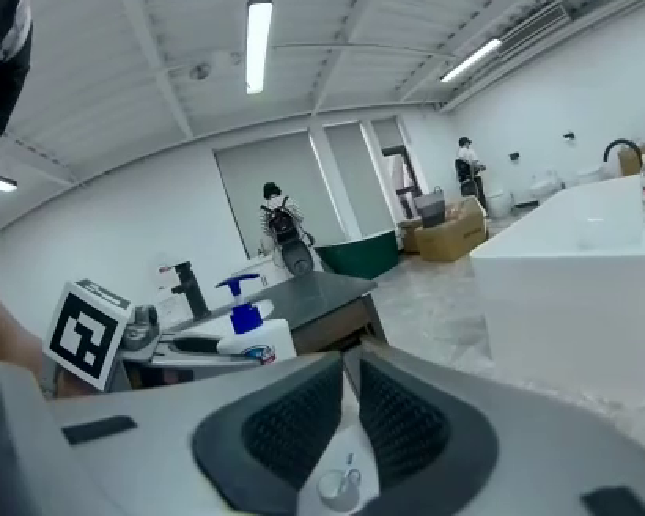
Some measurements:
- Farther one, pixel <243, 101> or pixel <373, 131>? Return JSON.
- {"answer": "pixel <373, 131>"}
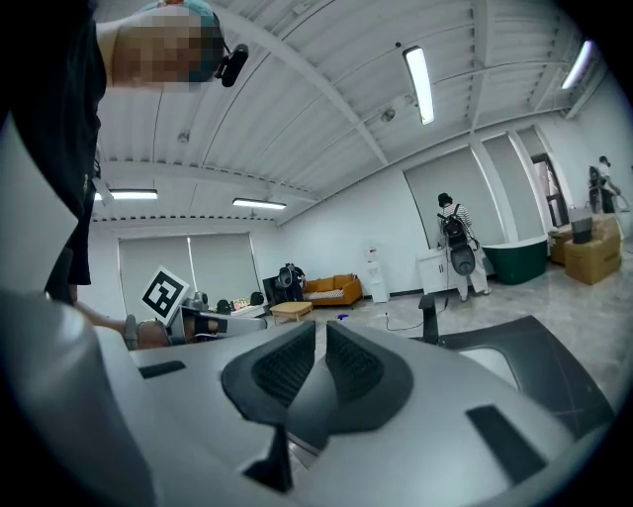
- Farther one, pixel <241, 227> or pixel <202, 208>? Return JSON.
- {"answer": "pixel <241, 227>"}
